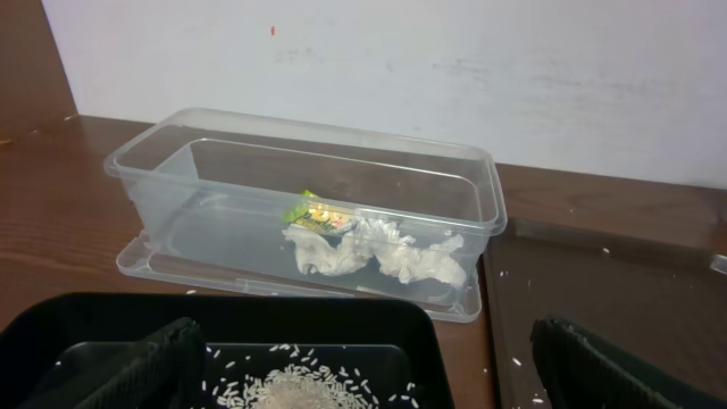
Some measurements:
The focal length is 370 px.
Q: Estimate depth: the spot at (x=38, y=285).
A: Around 30.7 centimeters
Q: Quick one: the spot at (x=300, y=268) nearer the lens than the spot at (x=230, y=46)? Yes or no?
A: Yes
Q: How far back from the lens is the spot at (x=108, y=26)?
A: Around 56.3 centimeters
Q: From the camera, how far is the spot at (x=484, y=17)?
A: Around 50.9 centimeters
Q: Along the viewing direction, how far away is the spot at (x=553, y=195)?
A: Around 53.1 centimeters
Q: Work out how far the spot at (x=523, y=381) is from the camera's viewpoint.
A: Around 26.8 centimeters
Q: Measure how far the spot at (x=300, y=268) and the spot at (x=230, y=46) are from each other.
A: Around 41.1 centimeters
